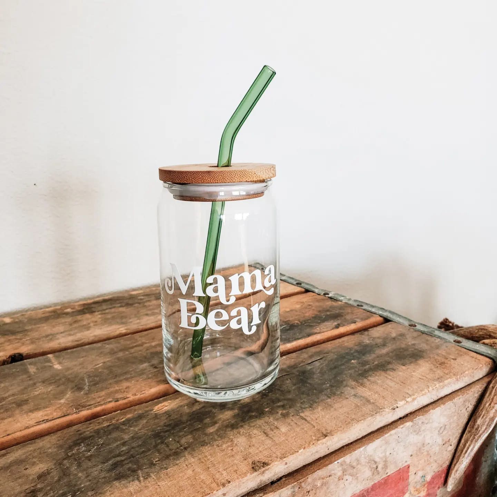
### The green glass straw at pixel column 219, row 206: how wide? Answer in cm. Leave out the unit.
0.7

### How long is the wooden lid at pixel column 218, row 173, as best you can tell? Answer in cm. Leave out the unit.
6.4

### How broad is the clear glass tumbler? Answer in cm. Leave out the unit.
7.3

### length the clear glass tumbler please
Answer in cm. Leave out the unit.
14.4

